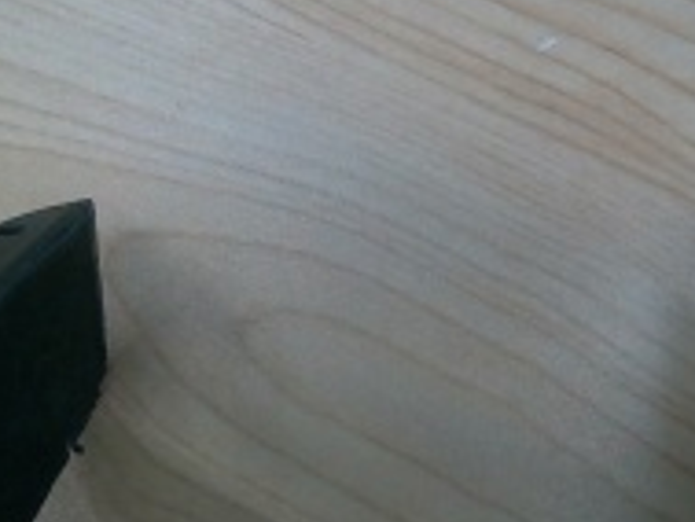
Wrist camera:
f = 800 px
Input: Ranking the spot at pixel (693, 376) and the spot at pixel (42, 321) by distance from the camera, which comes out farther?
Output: the spot at pixel (693, 376)
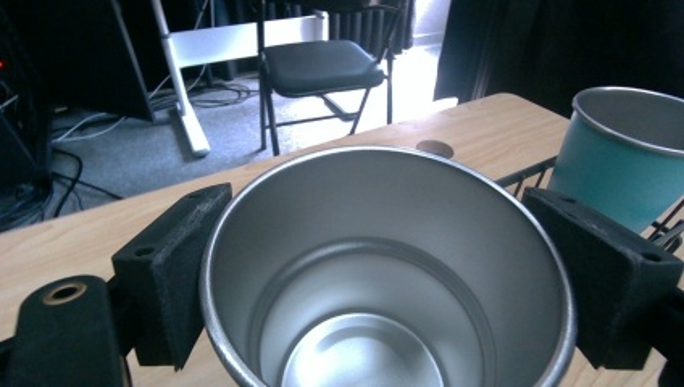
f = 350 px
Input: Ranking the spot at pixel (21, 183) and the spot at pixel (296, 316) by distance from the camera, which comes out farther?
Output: the spot at pixel (21, 183)
